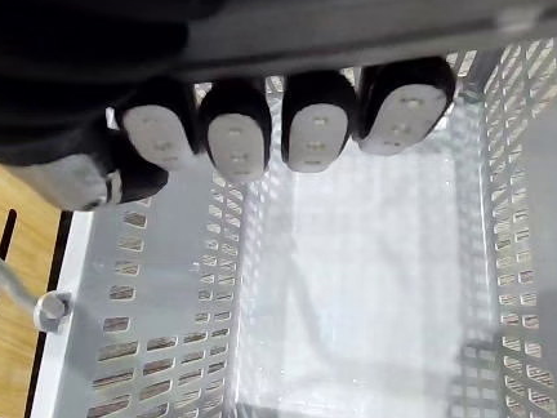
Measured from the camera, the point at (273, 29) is 6.1 cm away.
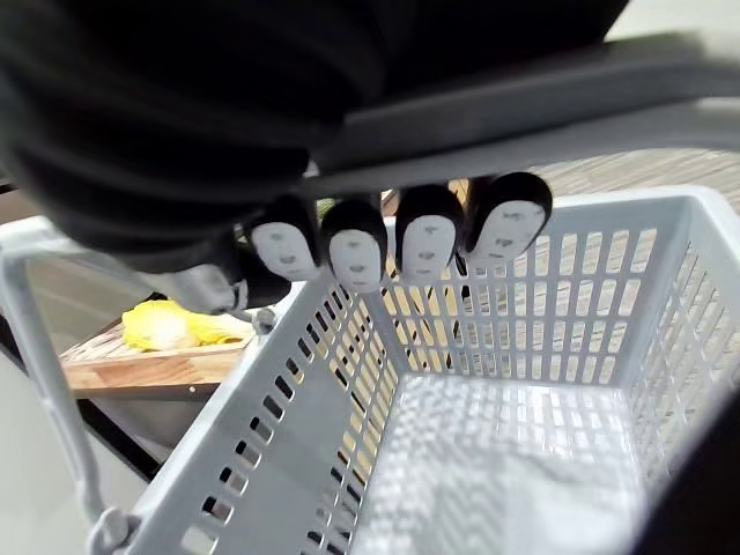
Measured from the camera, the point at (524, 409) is 32.6 cm away.
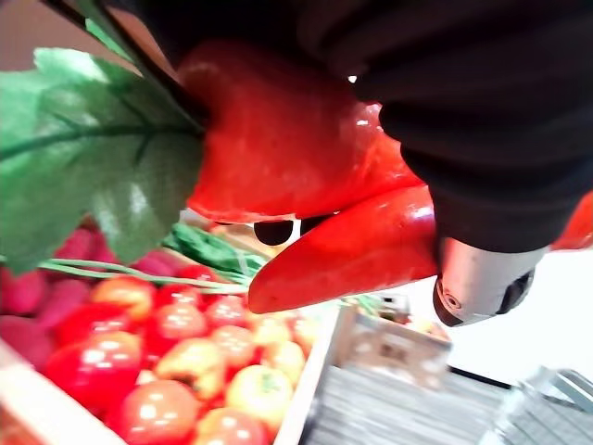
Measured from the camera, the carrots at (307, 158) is 8.7 cm away.
